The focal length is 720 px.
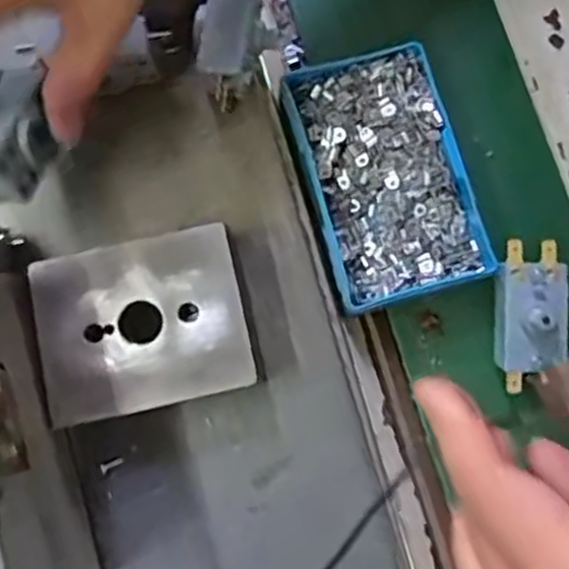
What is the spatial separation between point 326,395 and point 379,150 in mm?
115

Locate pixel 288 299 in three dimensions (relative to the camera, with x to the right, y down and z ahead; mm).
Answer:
(2, 5, 308)

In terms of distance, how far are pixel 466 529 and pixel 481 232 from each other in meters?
0.159

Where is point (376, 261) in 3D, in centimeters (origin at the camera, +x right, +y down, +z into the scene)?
(4.3, -1.1, 32.7)

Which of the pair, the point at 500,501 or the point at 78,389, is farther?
the point at 78,389

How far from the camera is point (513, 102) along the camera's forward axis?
345mm

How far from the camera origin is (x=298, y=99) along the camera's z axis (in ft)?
1.086

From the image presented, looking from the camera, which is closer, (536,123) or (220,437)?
(220,437)

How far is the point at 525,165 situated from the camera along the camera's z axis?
340 millimetres

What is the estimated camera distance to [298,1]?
37.6cm

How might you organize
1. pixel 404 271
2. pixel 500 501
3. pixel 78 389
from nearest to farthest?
1. pixel 500 501
2. pixel 78 389
3. pixel 404 271

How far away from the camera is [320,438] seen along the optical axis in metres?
0.299

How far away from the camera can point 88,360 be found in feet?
0.934

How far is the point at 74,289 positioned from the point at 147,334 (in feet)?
0.114

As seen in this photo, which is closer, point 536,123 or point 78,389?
point 78,389

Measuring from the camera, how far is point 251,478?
299 millimetres

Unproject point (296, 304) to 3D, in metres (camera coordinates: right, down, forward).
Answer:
(0.006, 0.008, 0.308)

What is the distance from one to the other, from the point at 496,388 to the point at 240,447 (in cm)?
11.5

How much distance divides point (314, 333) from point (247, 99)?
0.109 metres

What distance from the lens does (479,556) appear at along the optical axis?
0.195 metres

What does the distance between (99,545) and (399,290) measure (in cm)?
16.2

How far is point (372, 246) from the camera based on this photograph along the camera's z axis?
33.3 centimetres

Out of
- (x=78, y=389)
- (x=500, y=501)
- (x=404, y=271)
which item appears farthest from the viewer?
(x=404, y=271)
